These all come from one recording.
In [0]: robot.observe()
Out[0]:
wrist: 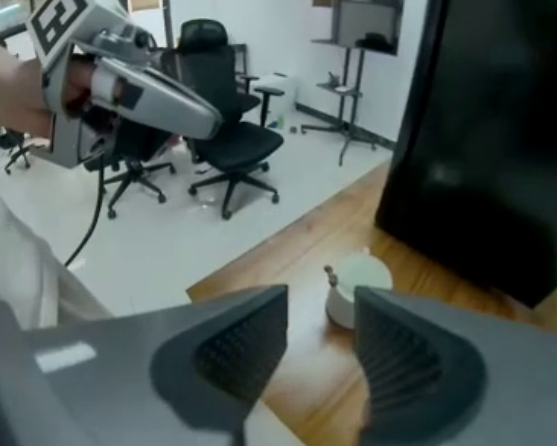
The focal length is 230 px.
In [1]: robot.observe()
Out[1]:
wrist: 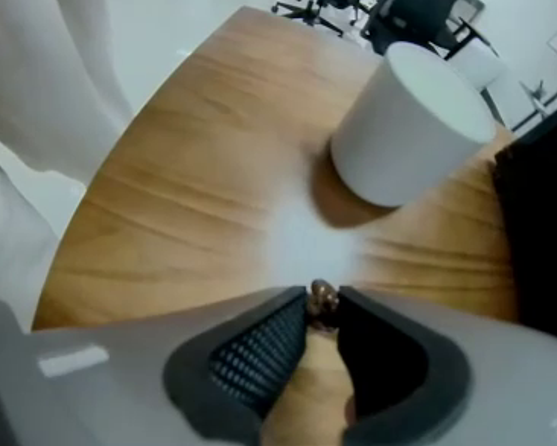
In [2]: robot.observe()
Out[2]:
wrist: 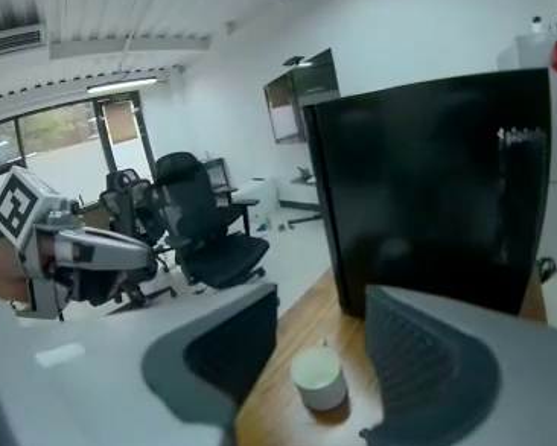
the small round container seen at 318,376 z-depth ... 0.34 m
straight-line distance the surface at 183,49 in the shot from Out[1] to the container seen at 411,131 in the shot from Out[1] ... 1.60 m
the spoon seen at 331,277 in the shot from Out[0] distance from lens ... 0.30 m
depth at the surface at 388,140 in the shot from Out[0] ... 2.07 m
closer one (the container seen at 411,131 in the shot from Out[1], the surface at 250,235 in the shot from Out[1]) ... the container seen at 411,131 in the shot from Out[1]
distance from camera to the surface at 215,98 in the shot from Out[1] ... 0.17 m
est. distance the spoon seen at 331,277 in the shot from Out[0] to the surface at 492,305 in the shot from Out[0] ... 0.35 m
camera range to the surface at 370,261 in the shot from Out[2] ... 0.42 m
